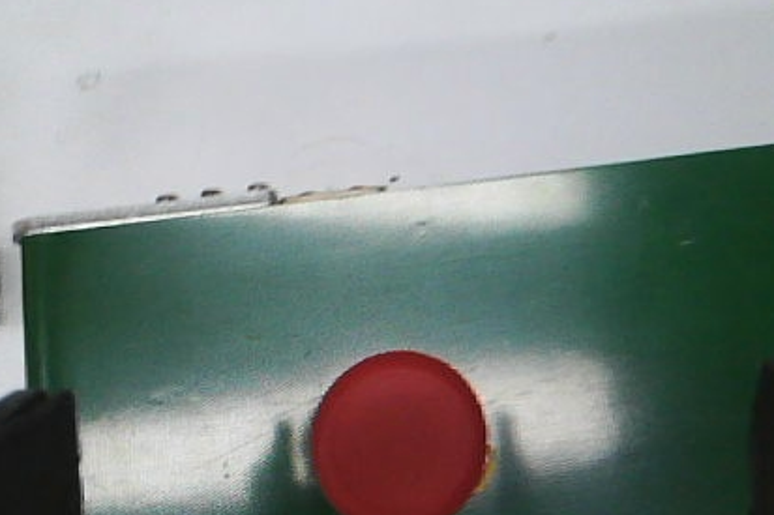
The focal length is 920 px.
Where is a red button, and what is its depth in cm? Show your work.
Position in the image: (401, 441)
Endpoints: (312, 442), (488, 442)
Apparent size = 488 - 312 = 176 px
True size ~ 3.5 cm
Depth = focal length * true size / apparent size = 920 * 3.5 / 176 = 18.3 cm
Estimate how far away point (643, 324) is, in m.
0.27
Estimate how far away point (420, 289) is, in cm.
27.4
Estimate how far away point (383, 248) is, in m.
0.28
